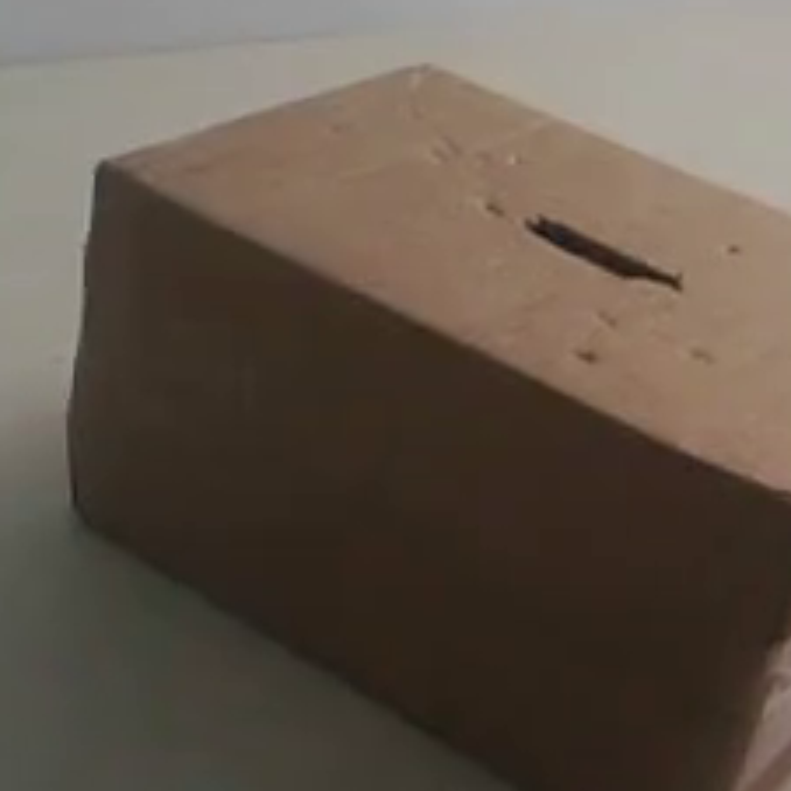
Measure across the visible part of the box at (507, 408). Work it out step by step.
Real size ≈ 16.1 cm
Edge pixels: (385, 701), (616, 149)
Apparent size = √((616 − 385)² + (701 − 149)²) = 598 px
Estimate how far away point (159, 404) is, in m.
0.415
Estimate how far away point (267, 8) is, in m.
0.775
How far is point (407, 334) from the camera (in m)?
0.365
